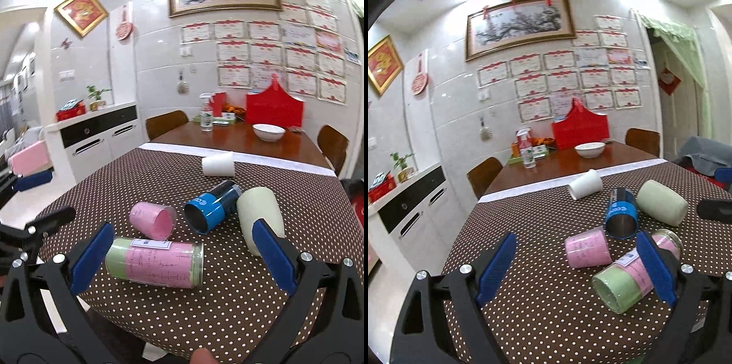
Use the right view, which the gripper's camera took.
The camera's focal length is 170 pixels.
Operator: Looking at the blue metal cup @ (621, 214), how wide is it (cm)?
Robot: 6.5
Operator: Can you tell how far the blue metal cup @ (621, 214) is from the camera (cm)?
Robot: 31.1
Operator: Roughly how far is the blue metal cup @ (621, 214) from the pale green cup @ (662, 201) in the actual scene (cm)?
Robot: 9.9
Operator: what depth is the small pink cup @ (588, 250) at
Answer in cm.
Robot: 26.0
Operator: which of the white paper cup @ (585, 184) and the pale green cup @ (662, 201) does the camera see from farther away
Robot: white paper cup
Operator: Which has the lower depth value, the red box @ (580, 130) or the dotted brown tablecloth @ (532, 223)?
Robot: dotted brown tablecloth
